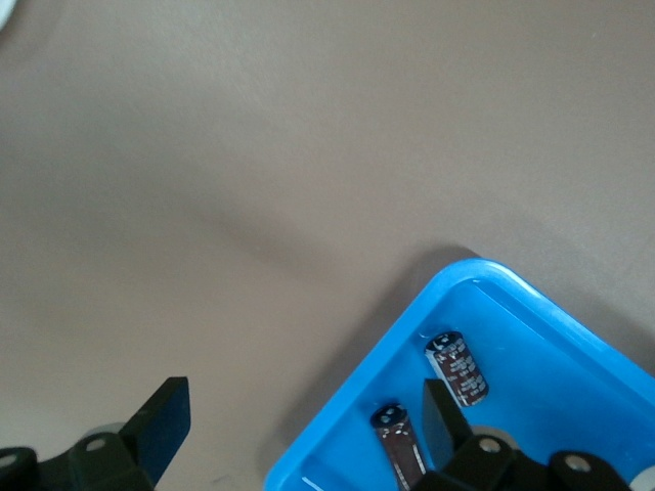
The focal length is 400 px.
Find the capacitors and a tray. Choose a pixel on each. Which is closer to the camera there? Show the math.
Capacitors: pixel (399, 448), depth ≈ 29.2 cm
Tray: pixel (480, 274), depth ≈ 26.2 cm
Depths: 26.2 < 29.2
Closer: tray
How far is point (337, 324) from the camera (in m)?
0.31
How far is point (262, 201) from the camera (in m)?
0.30
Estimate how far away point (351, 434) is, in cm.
32.1
